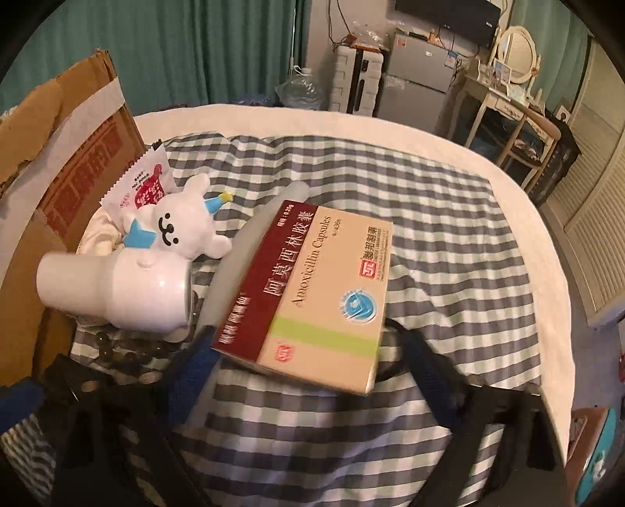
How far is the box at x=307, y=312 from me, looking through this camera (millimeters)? 106 millimetres.
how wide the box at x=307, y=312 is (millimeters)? 69 millimetres.
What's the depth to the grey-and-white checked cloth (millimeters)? 99 millimetres.
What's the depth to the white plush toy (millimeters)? 120 millimetres.
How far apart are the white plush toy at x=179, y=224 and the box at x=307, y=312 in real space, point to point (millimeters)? 86 millimetres.
